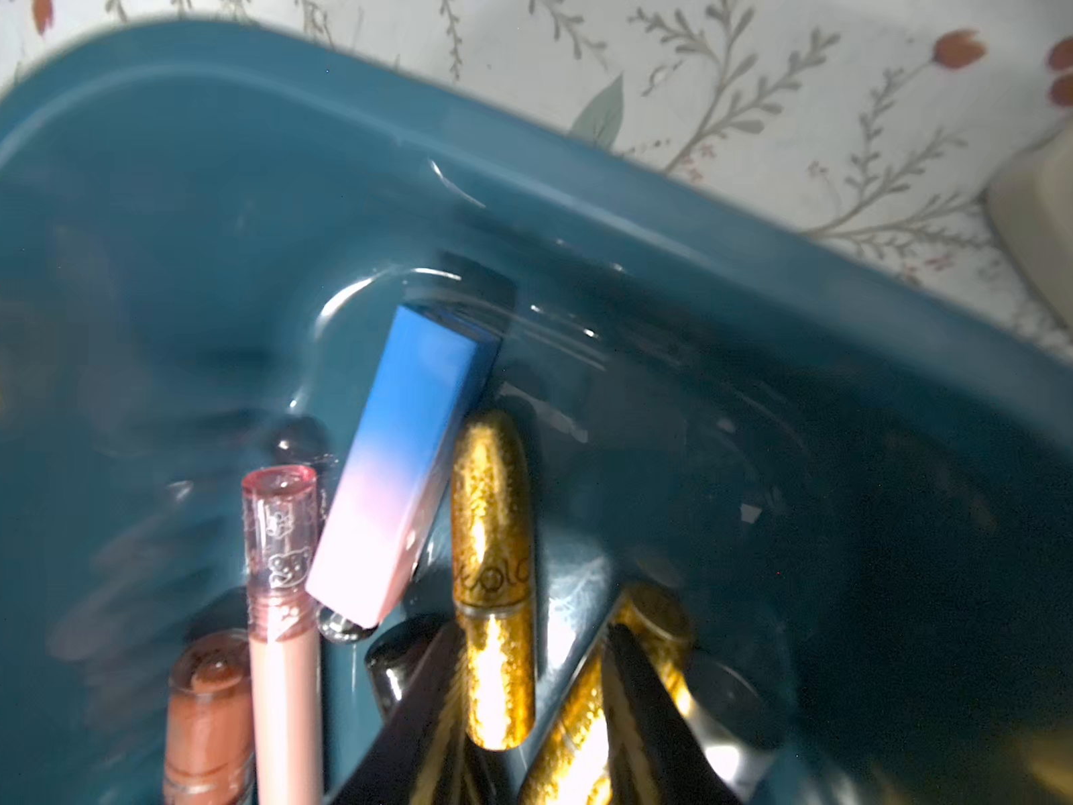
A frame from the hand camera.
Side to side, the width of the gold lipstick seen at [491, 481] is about 1.7 cm.
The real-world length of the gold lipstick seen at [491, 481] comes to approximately 7.2 cm.
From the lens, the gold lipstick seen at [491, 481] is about 9.6 cm away.
